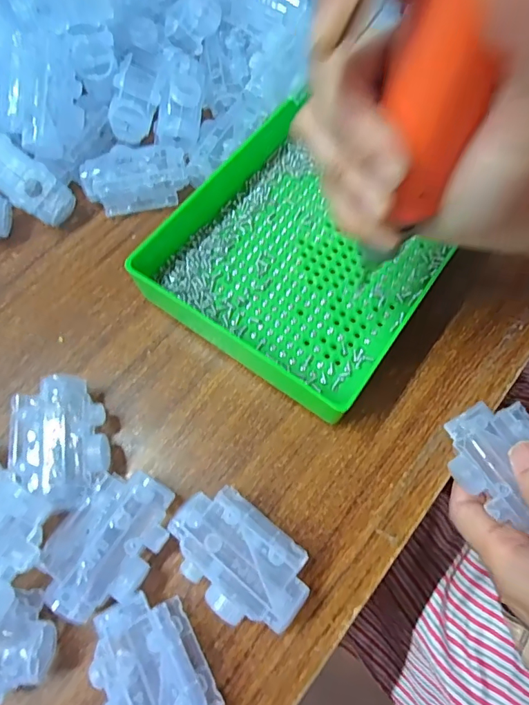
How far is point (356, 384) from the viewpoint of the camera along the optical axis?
0.827 feet

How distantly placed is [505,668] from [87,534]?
0.283m

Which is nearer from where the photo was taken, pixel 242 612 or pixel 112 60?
pixel 242 612

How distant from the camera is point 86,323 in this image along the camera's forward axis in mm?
283

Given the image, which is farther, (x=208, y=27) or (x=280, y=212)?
(x=208, y=27)

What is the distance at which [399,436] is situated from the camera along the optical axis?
0.253 metres

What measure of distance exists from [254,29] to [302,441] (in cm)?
30.2

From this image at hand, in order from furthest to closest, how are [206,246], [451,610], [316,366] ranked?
[451,610] > [206,246] > [316,366]

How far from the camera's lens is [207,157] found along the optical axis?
303mm

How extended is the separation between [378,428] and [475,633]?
18.0cm

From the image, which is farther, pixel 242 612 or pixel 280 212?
pixel 280 212

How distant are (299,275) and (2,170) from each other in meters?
0.197

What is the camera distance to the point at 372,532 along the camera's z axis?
233 millimetres

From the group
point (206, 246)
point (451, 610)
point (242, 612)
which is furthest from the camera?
point (451, 610)

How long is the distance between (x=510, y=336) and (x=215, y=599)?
0.731 feet

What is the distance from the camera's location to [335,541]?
231mm

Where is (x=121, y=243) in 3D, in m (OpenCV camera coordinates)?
(-0.097, -0.074, 0.309)

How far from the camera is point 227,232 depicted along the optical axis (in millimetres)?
294

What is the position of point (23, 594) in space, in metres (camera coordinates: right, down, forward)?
(-0.118, 0.119, 0.217)

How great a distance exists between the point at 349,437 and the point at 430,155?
0.501ft

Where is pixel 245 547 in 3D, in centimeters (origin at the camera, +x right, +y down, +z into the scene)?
(-0.9, 9.1, 20.7)

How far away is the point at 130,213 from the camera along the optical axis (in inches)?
12.39

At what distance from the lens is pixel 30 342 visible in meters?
0.278
